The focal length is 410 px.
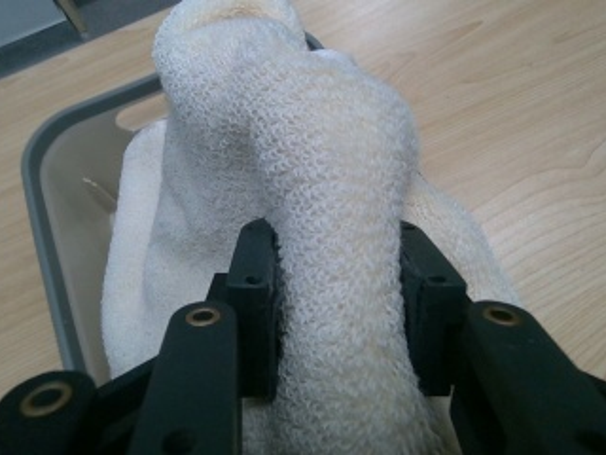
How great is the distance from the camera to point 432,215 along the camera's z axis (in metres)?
0.116

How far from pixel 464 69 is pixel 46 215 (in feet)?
1.104

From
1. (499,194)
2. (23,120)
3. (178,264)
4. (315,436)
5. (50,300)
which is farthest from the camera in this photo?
(23,120)

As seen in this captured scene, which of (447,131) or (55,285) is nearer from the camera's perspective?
(55,285)

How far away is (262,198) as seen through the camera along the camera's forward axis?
9.9 centimetres

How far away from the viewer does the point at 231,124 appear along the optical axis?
0.095 m

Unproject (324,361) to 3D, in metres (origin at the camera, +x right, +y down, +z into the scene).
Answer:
(0.004, 0.025, 0.077)

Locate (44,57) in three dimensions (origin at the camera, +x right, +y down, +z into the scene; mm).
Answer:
(-799, -524, 1224)

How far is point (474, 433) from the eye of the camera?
7.1cm

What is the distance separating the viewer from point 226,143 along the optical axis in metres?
0.097

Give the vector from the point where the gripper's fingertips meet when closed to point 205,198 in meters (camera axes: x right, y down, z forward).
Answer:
(-0.032, -0.016, 0.002)

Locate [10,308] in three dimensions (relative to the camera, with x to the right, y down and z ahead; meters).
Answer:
(-0.216, 0.059, 0.292)

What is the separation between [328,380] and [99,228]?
0.265 metres

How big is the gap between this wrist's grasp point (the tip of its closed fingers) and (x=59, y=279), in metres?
0.162

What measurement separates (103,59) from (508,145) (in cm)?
37.3

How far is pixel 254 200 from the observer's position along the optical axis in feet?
0.334

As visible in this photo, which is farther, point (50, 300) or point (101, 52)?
point (101, 52)

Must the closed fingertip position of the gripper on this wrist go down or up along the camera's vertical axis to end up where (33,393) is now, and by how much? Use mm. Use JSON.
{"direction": "down", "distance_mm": 16}

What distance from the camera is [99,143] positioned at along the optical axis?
10.77 inches

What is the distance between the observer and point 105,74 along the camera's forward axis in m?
0.382

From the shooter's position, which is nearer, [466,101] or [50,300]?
[50,300]

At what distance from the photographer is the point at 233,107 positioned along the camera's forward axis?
93 mm

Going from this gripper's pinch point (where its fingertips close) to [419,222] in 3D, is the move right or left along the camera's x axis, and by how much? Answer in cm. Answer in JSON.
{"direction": "right", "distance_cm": 2.7}

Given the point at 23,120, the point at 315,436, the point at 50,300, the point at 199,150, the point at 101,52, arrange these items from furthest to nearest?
the point at 101,52
the point at 23,120
the point at 50,300
the point at 199,150
the point at 315,436

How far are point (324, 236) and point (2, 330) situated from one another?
0.307 m

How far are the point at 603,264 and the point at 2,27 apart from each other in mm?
1507

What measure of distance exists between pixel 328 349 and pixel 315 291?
0.038 ft
